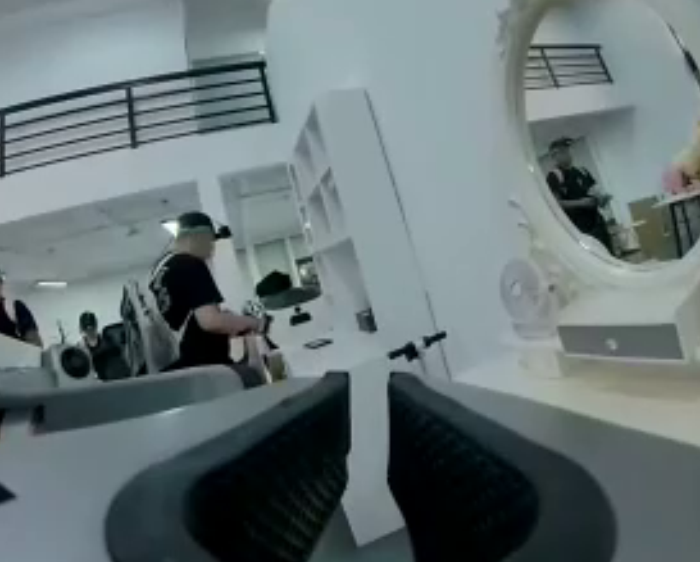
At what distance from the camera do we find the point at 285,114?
10.880ft

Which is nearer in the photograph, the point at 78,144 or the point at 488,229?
the point at 488,229

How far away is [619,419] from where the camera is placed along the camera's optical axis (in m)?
0.57

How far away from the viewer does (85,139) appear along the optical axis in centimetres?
340.4

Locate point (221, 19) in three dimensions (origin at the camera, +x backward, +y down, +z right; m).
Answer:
(-3.818, -3.046, -1.588)

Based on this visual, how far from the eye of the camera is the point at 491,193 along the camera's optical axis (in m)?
1.09

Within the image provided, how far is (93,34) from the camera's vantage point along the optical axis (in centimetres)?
344.0

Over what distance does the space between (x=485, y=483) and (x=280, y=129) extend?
13.361 feet

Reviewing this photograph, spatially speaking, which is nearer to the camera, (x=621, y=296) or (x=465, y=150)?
(x=621, y=296)

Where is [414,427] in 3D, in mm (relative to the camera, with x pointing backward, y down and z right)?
(-103, 39, 16)

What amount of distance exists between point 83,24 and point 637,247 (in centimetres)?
545.5

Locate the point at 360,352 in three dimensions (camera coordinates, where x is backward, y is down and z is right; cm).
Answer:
(-174.7, 31.8, 4.4)

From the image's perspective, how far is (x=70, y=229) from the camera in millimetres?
3816

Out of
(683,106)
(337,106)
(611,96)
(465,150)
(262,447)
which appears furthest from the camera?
(337,106)

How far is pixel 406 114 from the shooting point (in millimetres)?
1374

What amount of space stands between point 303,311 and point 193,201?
6.136 feet

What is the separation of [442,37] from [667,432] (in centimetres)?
113.5

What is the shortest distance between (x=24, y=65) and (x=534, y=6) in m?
5.26

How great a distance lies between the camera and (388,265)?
165.9cm

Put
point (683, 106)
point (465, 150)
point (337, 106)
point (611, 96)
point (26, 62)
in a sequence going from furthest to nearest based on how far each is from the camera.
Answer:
point (26, 62), point (337, 106), point (465, 150), point (611, 96), point (683, 106)

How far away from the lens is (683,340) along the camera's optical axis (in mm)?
464

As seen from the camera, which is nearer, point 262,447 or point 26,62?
point 262,447

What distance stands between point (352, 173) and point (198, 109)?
288.7 cm
